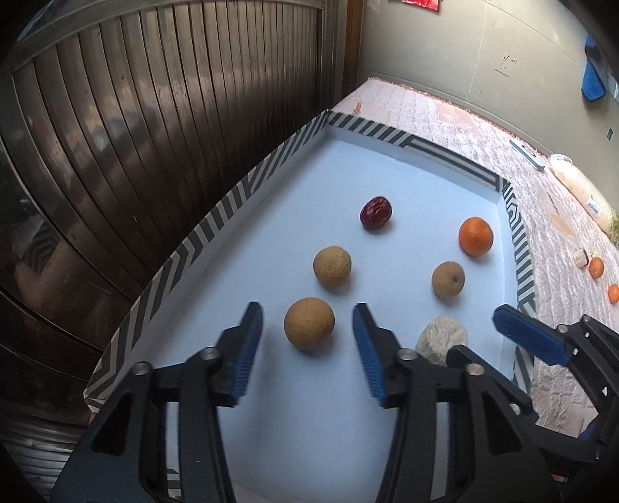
Could you work out the distance between the point at (279,201) and the point at (110,303)? (Unit: millimetres) Roughly is fine. Digits only.
Answer:
207
So how far away from us is the point at (279,201) in this picture? (Unit: millimetres) Roughly is fine. Digits only.
Answer:
191
Which object has the greater depth, the point at (300,63) or the point at (392,189)?
Answer:
point at (300,63)
I want the one farther from the camera, the point at (296,113) or the point at (281,391).
Answer:
point at (296,113)
How far does the point at (399,175) lie from the point of view of this shot? (Unit: millimetres) Roughly is fine. Digits only.
Answer:
218
What's the camera's distance to the point at (110,303)? (Unit: millimetres) Roughly is fine. Digits only.
Answer:
184
